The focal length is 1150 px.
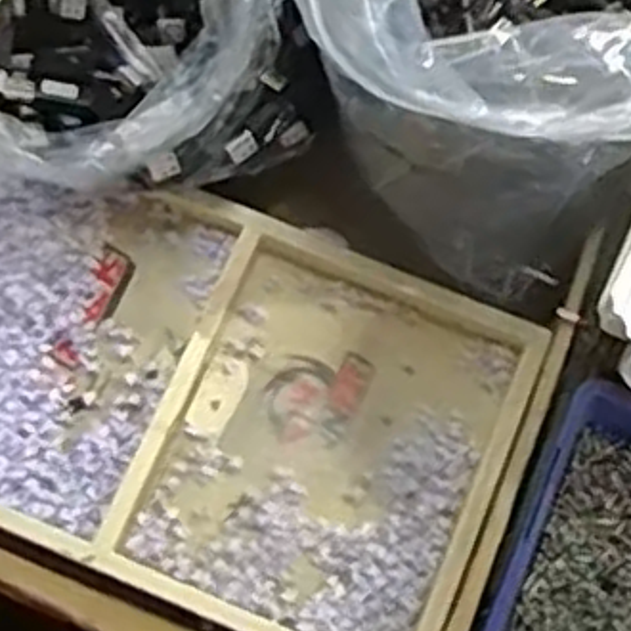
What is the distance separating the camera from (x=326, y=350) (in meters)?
0.602

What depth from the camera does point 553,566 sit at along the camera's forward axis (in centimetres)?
53.2

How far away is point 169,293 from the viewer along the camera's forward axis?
60.6cm

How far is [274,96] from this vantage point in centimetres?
56.2

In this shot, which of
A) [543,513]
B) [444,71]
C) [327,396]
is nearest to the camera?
[444,71]

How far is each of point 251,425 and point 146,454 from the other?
6.1 centimetres

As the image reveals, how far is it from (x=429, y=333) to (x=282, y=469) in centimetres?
10.5

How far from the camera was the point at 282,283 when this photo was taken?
0.607 m

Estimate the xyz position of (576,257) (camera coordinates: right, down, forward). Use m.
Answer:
(0.130, -0.029, 0.571)

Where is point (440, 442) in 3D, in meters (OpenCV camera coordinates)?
(0.064, 0.065, 0.582)

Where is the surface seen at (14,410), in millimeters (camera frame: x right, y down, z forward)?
(-150, 47, 578)

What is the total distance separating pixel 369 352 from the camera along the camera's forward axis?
1.968 ft

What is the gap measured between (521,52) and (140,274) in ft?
0.814

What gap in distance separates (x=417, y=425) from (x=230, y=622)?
0.441ft

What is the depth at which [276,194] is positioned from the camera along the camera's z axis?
634 mm

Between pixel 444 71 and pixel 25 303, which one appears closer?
pixel 444 71

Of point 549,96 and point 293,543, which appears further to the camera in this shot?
point 293,543

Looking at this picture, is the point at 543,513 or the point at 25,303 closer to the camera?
the point at 543,513

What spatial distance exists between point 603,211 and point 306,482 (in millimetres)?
200

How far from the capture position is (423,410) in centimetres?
59.1

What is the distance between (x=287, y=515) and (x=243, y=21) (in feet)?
0.786

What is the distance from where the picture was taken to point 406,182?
549 millimetres

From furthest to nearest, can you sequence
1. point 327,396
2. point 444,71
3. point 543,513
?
point 327,396
point 543,513
point 444,71
